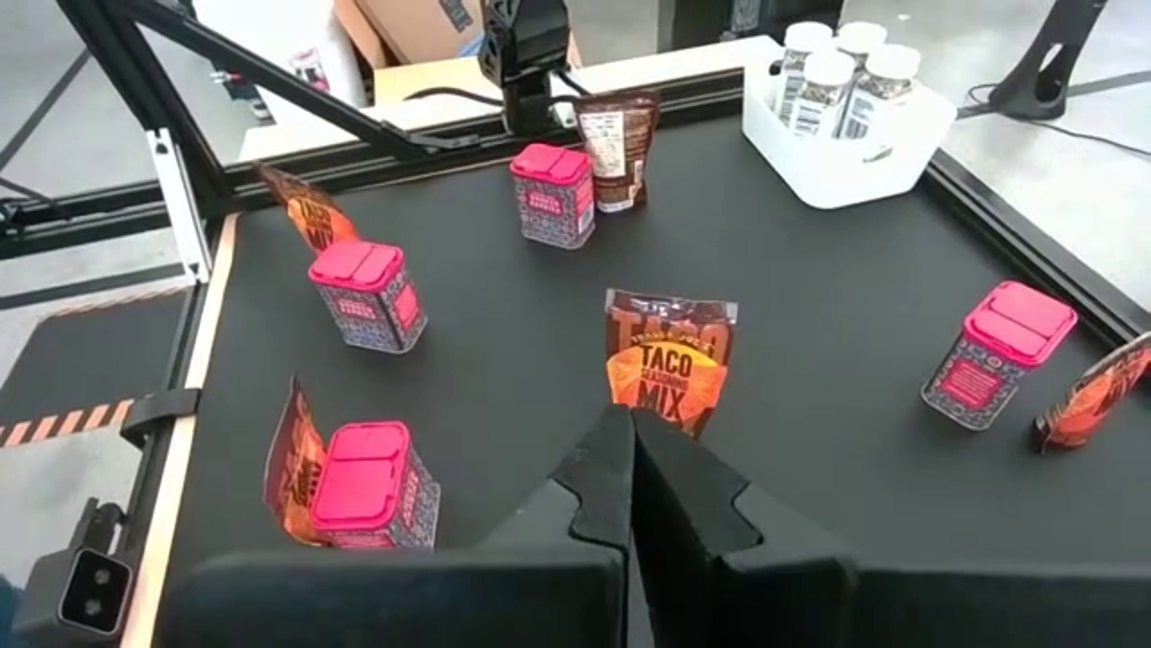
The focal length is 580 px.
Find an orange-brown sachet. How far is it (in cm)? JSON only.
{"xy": [669, 332], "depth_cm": 35.9}
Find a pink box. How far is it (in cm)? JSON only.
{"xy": [1017, 324], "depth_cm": 36.8}
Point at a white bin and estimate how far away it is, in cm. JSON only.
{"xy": [833, 170], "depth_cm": 54.5}
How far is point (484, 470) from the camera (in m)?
0.416
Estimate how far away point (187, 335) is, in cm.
52.6
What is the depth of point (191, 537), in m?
0.397
